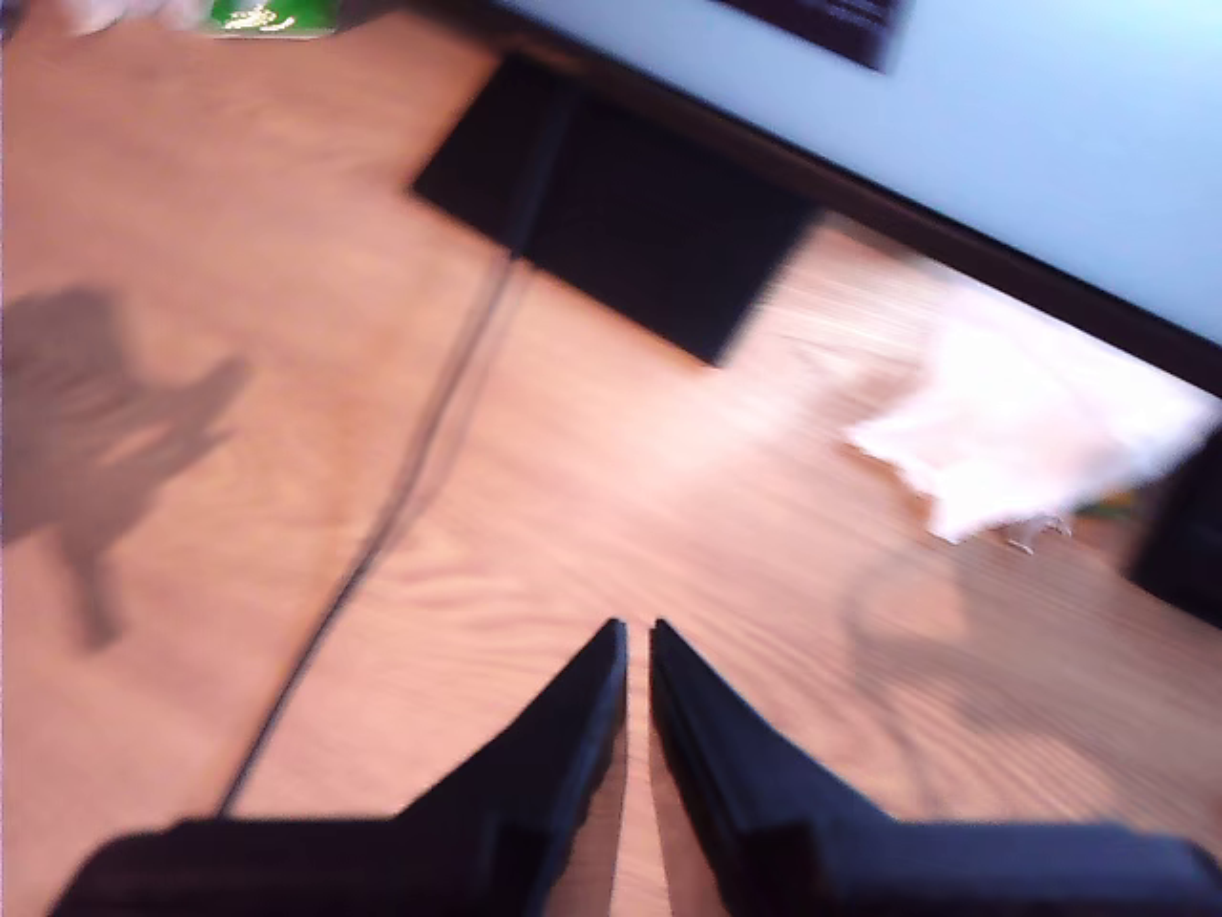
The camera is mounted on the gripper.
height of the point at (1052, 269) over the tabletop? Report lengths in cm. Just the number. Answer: 12.5
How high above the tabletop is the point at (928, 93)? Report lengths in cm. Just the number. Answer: 16.6
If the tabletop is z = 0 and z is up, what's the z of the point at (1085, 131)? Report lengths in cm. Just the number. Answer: 17.6
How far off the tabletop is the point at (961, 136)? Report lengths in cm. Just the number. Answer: 15.8
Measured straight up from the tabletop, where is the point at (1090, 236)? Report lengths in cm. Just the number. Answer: 14.4
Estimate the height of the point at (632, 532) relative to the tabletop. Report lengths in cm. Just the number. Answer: 0.0
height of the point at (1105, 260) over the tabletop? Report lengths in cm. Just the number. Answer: 13.8
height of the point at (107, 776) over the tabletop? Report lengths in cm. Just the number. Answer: 0.0
